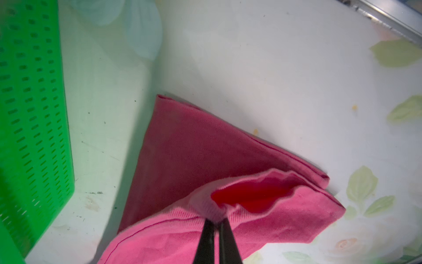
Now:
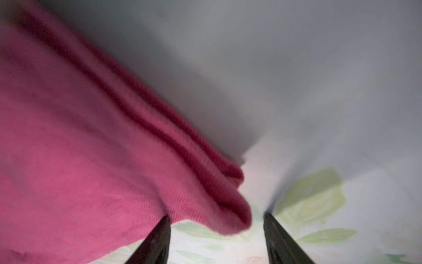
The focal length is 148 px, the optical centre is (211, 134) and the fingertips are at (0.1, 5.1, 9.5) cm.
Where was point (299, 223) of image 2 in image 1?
[361, 199]
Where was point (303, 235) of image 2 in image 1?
[366, 208]
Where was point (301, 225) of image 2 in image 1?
[363, 201]
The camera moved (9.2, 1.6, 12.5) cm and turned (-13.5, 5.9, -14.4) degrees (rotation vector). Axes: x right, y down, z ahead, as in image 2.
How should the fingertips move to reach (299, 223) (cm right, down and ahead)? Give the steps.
Match in image 1: (361, 199)
Lens distortion: small
Without the rotation = (361, 199) rotated by (13.5, -5.9, 14.4) degrees = (309, 184)
Shift in y = 184 − 223 = -39 px
Pixels from centre = 184 − 134 = 50 px
Depth = (focal length × move down − pixels from centre × move ahead) / shift = (148 × 1.6 − 50 × 12.5) / (-39) = (236.8 − 625) / (-39) = -388.2 / (-39) = 10.0 cm
Right of the camera ≈ 5.9 cm
Down from the camera ≈ 5.6 cm
From the fingertips = (right, down, depth) − fingertips = (5.9, 5.6, 10.0) − (0.1, 5.1, 9.5) = (5.8, 0.5, 0.5) cm
Between the fingers? no
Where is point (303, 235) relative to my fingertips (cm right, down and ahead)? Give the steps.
Match in image 1: (366, 208)
Lens distortion: small
Without the rotation = (366, 208) rotated by (13.5, -5.9, 14.4) degrees = (310, 192)
Shift in y = 192 − 235 = -43 px
Pixels from centre = 192 − 134 = 58 px
Depth = (focal length × move down − pixels from centre × move ahead) / shift = (148 × 1.6 − 58 × 12.5) / (-43) = (236.8 − 725) / (-43) = -488.2 / (-43) = 11.4 cm
Right of the camera ≈ 7.1 cm
Down from the camera ≈ 7.2 cm
From the fingertips = (right, down, depth) − fingertips = (7.1, 7.2, 11.4) − (0.1, 5.1, 9.5) = (7.0, 2.1, 1.9) cm
Between the fingers? no
